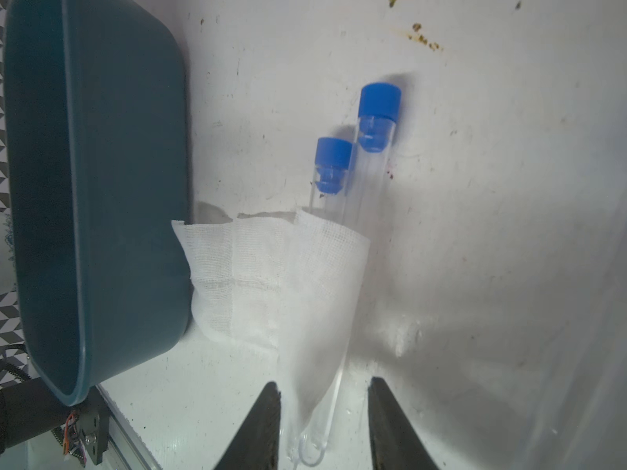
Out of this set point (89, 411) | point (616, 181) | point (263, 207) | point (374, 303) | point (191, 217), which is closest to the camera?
point (616, 181)

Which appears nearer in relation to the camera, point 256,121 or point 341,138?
point 341,138

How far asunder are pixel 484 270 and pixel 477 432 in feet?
0.18

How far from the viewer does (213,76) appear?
17.0 cm

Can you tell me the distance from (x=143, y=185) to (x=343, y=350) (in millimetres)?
138

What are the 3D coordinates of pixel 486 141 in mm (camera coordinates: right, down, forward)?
(58, -29, 91)

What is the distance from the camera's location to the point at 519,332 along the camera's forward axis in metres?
0.09

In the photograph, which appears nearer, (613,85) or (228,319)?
(613,85)

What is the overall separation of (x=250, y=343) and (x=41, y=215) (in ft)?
0.71

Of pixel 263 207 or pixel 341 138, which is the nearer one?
pixel 341 138

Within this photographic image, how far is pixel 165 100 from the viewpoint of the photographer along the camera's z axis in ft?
0.53

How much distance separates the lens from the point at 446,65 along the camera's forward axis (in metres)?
0.10

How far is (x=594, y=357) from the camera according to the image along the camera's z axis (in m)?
0.08

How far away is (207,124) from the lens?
17.3 centimetres

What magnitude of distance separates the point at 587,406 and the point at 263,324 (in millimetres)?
126

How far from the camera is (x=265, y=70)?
0.477 feet

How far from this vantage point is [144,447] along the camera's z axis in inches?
8.96

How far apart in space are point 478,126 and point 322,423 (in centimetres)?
13.5

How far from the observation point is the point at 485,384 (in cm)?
9.0

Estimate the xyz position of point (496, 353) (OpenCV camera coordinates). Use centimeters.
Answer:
(6.1, 3.7, 8.9)

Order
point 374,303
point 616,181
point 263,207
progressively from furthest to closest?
1. point 263,207
2. point 374,303
3. point 616,181

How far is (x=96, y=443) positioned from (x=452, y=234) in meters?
0.39

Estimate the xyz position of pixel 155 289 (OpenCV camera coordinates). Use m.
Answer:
(-0.096, 0.031, 0.156)
